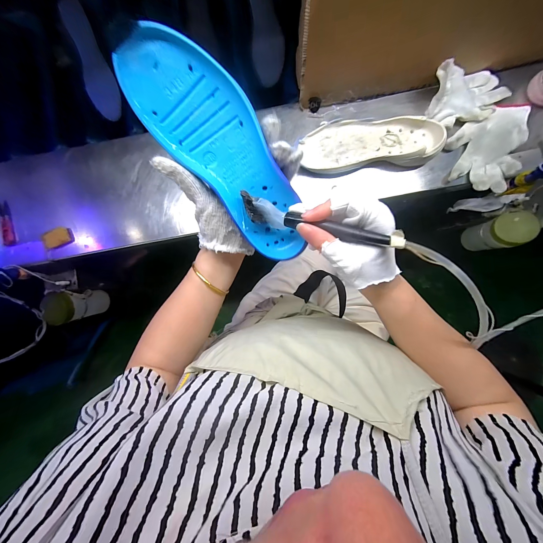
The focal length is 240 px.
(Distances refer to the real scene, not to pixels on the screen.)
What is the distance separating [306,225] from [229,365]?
150mm

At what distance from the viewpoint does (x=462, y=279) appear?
0.664 ft

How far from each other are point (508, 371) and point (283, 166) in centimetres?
147.9

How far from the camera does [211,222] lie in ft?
0.878

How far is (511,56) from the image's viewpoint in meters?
0.551

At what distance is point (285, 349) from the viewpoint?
0.230 meters

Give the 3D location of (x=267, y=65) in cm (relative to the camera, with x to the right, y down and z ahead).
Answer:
(-0.9, -46.5, 53.3)

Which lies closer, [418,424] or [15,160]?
[418,424]

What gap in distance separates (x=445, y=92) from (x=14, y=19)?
3.191ft

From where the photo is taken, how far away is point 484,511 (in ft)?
0.441

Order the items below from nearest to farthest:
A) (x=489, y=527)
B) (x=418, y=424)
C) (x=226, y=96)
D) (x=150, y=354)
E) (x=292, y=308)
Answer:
(x=489, y=527) < (x=418, y=424) < (x=226, y=96) < (x=150, y=354) < (x=292, y=308)

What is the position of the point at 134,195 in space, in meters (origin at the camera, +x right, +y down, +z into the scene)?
(-0.299, -0.165, 0.514)

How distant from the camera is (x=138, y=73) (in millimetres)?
204

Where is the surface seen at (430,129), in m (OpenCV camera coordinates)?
(0.312, -0.278, 0.462)

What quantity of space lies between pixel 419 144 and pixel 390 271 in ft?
1.258

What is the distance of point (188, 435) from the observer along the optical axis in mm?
162

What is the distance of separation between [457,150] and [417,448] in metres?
0.578

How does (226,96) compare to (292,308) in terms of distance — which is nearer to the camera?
(226,96)

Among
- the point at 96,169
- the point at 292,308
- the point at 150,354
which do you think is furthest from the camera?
the point at 96,169

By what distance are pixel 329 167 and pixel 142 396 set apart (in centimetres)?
47.9

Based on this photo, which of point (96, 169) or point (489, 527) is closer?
point (489, 527)

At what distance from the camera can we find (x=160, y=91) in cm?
21.4

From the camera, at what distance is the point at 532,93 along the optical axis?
1.569 ft
